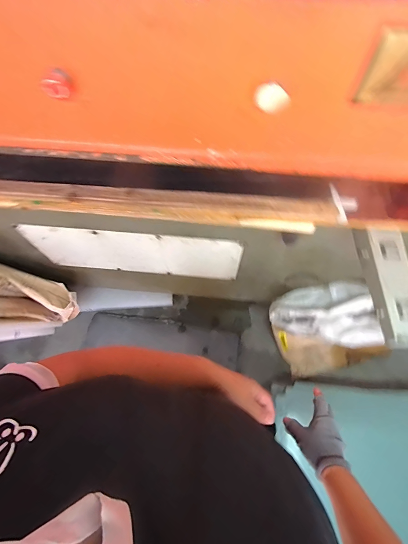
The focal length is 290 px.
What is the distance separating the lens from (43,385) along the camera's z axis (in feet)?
0.938

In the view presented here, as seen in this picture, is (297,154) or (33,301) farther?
(33,301)

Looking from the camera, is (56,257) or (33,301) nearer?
(56,257)

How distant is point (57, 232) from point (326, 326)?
98.3cm

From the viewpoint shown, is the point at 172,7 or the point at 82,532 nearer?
the point at 82,532

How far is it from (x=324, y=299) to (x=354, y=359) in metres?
0.374

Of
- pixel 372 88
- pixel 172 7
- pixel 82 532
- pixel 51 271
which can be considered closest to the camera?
pixel 82 532

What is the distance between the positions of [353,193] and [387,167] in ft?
0.262

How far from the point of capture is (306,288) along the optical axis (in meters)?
1.142

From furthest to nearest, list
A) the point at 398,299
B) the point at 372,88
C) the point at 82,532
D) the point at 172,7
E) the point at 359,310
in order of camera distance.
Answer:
the point at 359,310
the point at 398,299
the point at 372,88
the point at 172,7
the point at 82,532

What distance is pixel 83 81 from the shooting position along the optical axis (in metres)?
0.466

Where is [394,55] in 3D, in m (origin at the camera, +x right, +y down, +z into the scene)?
(0.254, -0.290, 0.390)

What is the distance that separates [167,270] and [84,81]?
2.348ft

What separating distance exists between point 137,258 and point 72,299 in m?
0.351

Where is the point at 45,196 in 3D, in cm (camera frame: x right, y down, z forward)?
(-33.2, -15.8, 61.2)

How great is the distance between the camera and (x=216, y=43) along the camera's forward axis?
412mm

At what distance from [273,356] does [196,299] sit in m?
0.459

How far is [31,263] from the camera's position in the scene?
3.911 ft

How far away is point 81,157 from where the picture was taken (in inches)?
23.18

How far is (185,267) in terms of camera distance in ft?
3.542

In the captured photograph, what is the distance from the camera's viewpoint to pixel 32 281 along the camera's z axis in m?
1.145

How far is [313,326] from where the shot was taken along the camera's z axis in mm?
1077

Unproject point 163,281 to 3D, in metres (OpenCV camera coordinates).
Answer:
(-0.194, 0.048, 1.408)
